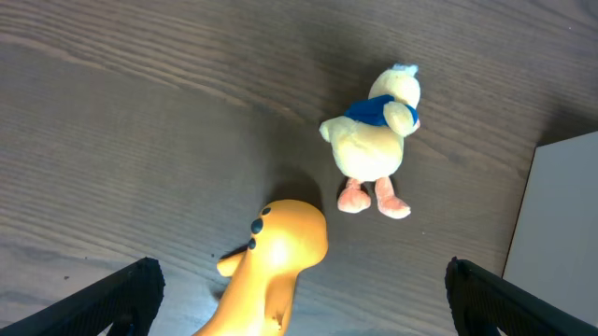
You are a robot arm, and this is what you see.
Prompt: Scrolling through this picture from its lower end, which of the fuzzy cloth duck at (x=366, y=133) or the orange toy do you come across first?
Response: the orange toy

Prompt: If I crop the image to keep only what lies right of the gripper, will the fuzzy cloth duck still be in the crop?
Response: yes

